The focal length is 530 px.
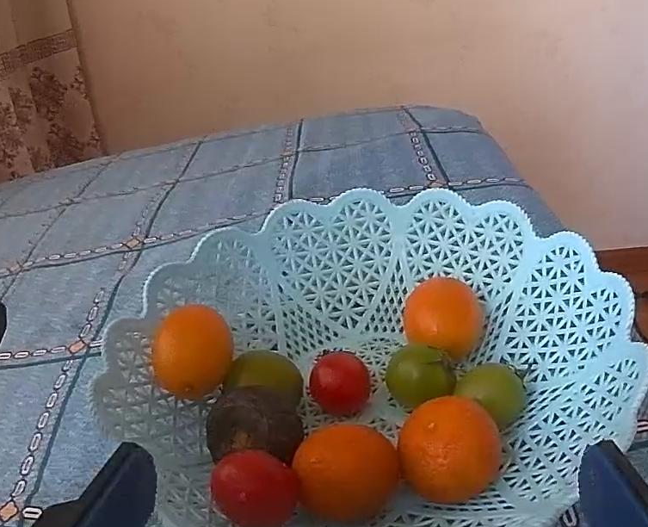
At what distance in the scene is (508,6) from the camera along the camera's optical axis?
1.103 metres

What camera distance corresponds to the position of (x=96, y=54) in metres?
1.193

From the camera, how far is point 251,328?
26.6 cm

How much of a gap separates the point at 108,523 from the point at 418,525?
0.120m

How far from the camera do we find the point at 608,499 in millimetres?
84

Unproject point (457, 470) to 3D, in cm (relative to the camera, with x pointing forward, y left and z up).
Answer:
(16.3, -4.4, -6.9)

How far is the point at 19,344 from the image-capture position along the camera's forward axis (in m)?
0.330

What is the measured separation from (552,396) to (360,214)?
0.143m

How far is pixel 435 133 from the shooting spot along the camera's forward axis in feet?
1.663

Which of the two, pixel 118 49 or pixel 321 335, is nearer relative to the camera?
pixel 321 335

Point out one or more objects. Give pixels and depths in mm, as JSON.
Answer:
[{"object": "pale blue lattice basket", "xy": [352, 262], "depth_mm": 289}, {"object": "patterned curtain", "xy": [8, 115], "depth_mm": 874}]

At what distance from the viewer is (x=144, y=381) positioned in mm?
206

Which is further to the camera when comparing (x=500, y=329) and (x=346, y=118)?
(x=346, y=118)

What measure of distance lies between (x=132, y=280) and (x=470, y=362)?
24.3 cm

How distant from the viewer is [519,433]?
0.195 metres

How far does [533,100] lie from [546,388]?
1197 mm

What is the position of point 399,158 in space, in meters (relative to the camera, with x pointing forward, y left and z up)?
(0.465, -0.067, 0.095)
